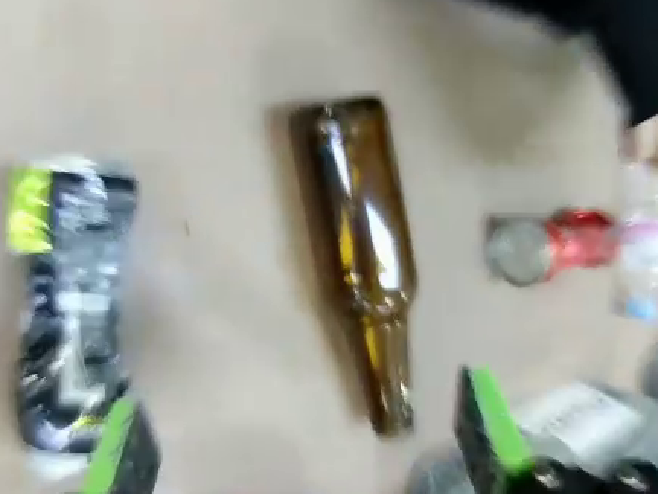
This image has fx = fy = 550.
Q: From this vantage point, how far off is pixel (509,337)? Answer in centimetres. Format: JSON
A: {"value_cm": 42.5}
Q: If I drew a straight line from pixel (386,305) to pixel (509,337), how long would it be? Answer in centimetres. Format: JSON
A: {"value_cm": 17.8}
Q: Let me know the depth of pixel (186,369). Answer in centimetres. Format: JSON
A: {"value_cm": 27.6}
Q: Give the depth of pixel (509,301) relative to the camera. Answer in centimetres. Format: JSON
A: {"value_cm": 42.5}
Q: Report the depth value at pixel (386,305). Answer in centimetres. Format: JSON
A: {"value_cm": 29.6}
